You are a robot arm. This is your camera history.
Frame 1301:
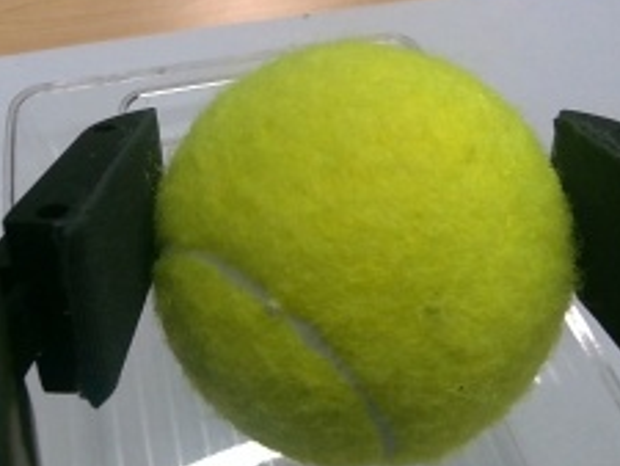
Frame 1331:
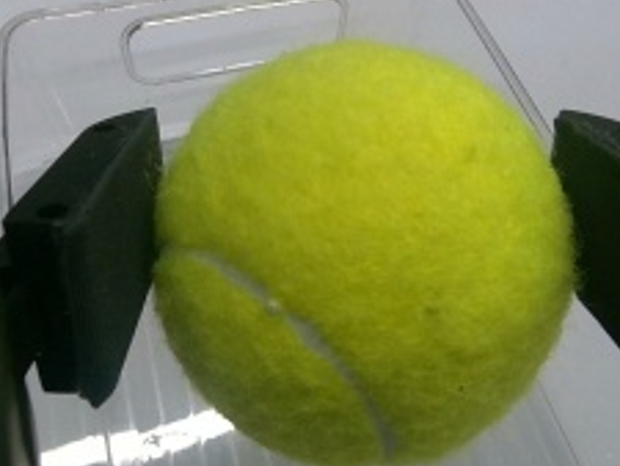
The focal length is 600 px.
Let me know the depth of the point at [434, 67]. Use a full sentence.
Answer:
The camera sees the point at [434, 67] at a depth of 9.6cm.
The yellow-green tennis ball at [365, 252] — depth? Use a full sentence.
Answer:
The distance between the lens and the yellow-green tennis ball at [365, 252] is 8.2cm.
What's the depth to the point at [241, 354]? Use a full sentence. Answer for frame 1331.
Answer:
In camera coordinates, the point at [241, 354] has a depth of 8.9cm.
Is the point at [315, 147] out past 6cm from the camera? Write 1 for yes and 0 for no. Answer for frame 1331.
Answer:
1
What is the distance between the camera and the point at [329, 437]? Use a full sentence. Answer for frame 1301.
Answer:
The camera is separated from the point at [329, 437] by 9.0cm.
